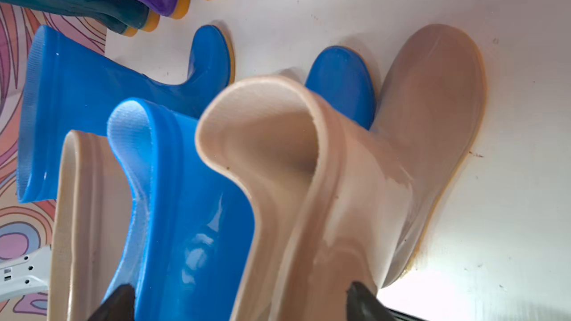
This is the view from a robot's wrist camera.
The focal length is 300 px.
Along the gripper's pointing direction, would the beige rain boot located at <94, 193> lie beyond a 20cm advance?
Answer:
No
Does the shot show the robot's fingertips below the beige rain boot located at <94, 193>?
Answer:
Yes
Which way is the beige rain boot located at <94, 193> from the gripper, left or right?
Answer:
left
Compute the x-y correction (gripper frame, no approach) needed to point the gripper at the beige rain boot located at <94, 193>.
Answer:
Left by 10.8cm; down by 4.7cm
